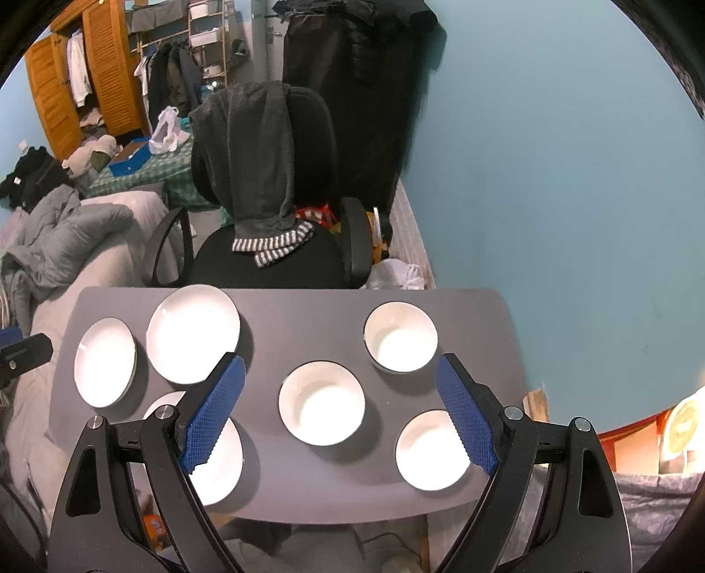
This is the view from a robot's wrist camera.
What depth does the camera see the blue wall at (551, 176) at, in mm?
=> 309 mm
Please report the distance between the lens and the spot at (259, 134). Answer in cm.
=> 62.6 cm
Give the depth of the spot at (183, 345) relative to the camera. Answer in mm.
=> 364 mm
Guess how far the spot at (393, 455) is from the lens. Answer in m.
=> 0.328 m
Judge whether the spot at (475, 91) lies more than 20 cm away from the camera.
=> Yes
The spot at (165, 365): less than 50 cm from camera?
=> Yes
